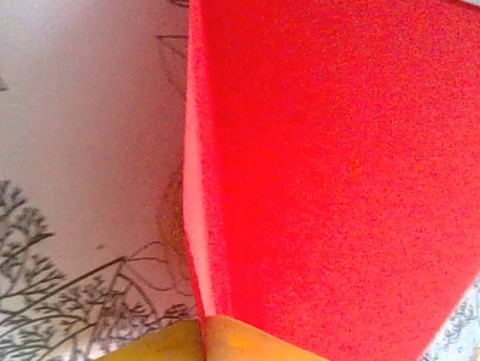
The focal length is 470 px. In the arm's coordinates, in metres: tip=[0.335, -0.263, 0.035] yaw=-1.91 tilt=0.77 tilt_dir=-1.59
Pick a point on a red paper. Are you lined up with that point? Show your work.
Red paper: pixel (378, 121)
Where the gripper would land if it went straight down: (152, 308)
Error right in the picture ~ 0.050 m
Error up in the picture ~ 0.040 m
Picture right, in the arm's axes = (cos(yaw), sin(yaw)) = (cos(-1.91), sin(-1.91)) = (-0.333, -0.943)
Picture up, in the arm's axes = (-sin(yaw), cos(yaw)) = (0.943, -0.333)
Move = error right * picture right + error up * picture up = 0.050 * (-0.333, -0.943) + 0.040 * (0.943, -0.333) = (0.021, -0.060) m
New position = tip + move = (0.335, -0.263) + (0.021, -0.060) = (0.356, -0.323) m
Distance to move = sqrt(0.021**2 + (-0.060)**2) = 0.064 m
Lined up (within 0.02 m)? 0.064 >= 0.02, so no
